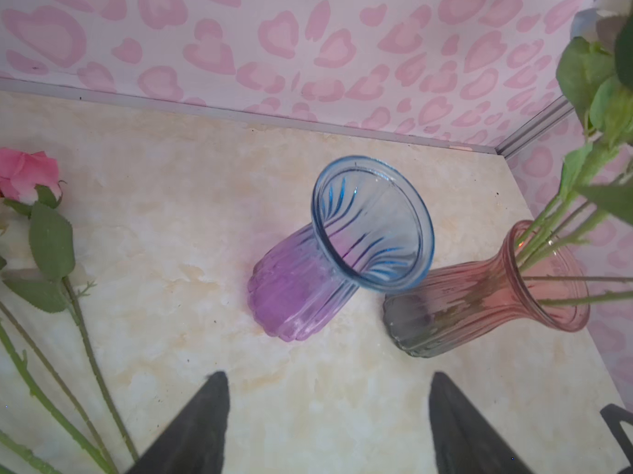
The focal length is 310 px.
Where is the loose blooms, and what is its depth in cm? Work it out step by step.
Position in the image: (21, 173)
Edge pixels: (19, 201), (25, 151)
Size in the image = sqrt((25 - 19)**2 + (201 - 151)**2) = 50 px
Real size ~ 4.5 cm
Distance from the camera = focal length * real size / size in the image = 310 * 4.5 / 50 = 27.9 cm
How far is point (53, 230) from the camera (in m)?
0.29
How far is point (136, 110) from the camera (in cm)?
42.4
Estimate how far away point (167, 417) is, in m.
0.30
